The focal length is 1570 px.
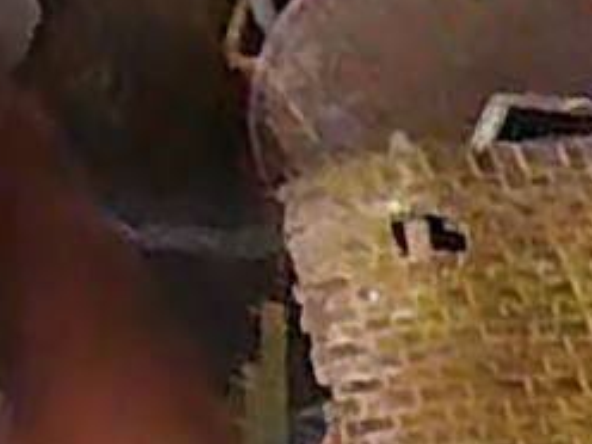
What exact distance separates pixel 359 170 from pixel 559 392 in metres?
0.276

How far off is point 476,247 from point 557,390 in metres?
0.145

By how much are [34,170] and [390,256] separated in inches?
10.31

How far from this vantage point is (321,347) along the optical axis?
1.002 m

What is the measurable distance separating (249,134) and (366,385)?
1049 millimetres

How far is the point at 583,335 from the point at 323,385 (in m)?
0.174

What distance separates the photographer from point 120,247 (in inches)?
43.62

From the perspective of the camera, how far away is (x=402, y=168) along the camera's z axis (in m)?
1.130

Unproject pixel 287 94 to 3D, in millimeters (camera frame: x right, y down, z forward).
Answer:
(-8, -153, 1935)

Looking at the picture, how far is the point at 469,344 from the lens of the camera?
38.81 inches

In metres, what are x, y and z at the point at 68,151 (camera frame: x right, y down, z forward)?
(-0.158, -0.049, 1.156)

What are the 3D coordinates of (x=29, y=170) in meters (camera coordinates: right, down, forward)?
(-0.181, -0.034, 1.133)

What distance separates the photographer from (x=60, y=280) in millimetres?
1082

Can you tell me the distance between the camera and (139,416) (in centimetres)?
97.6

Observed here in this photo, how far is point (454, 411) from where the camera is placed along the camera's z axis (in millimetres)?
937

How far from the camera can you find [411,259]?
1054 millimetres

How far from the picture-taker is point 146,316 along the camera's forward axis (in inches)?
42.10
